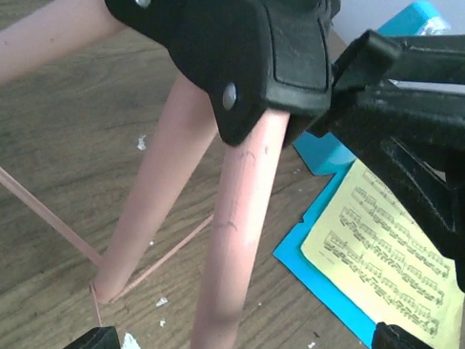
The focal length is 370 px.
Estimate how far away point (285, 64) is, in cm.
7.6
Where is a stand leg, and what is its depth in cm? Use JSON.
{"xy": [250, 165], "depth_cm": 9.1}
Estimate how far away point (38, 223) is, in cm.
29.5
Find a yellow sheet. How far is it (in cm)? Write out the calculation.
Location: (366, 242)
Opposite edges: (328, 205), (460, 328)
Size in pixels = √((460 - 328)² + (328 - 205)²) = 180 px
Physical size ≈ 21.3 cm
Depth = focal length × physical size / size in pixels = 370 × 21.3 / 180 = 43.8 cm
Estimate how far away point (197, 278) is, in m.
0.33
